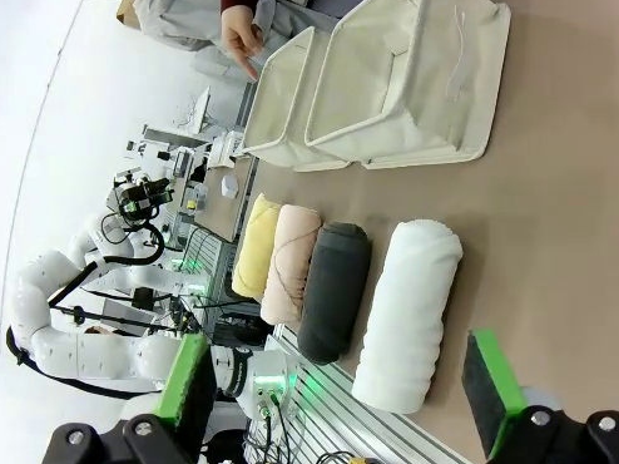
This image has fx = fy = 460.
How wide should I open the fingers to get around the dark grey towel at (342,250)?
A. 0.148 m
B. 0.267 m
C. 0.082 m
C
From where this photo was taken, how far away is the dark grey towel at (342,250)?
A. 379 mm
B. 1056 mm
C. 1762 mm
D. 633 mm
D
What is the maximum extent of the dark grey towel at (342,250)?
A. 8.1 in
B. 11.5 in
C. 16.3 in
A
